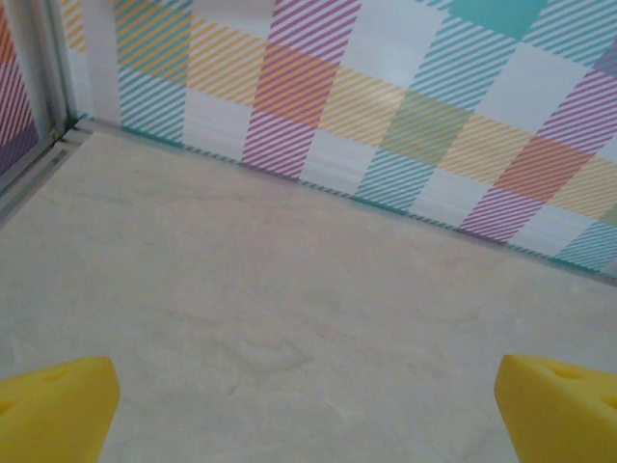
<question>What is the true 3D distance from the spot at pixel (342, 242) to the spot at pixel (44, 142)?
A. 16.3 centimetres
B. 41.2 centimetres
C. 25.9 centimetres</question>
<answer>B. 41.2 centimetres</answer>
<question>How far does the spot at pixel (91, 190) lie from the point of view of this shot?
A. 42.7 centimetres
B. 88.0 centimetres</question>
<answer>A. 42.7 centimetres</answer>
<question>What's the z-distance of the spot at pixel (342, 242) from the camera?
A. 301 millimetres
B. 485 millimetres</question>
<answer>B. 485 millimetres</answer>
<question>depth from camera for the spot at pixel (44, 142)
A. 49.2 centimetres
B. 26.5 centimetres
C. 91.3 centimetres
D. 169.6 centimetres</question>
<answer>A. 49.2 centimetres</answer>
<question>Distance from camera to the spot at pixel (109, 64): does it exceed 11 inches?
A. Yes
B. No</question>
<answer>A. Yes</answer>
